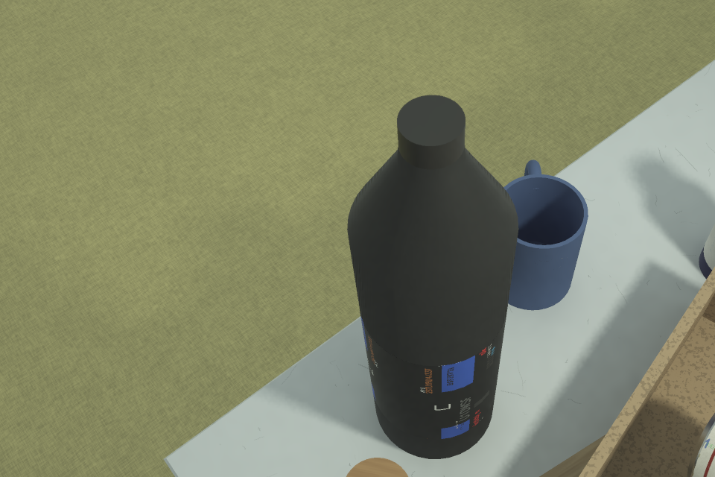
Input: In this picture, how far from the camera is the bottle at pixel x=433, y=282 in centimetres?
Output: Approximately 39.7 cm.
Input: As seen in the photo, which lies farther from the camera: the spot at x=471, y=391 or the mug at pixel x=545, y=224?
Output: The mug at pixel x=545, y=224.
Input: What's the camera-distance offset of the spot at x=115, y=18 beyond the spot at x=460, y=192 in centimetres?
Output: Approximately 143.6 cm.
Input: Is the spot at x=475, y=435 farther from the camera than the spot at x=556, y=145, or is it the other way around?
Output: The spot at x=556, y=145.
